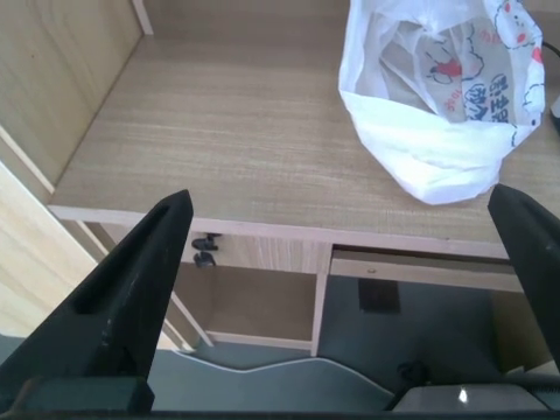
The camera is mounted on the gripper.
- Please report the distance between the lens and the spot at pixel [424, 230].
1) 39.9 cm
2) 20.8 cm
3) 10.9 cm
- 1)
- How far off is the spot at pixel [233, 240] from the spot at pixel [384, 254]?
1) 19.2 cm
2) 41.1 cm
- 1)
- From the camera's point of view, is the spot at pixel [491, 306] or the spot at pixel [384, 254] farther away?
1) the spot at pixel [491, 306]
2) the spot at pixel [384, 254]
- 1)
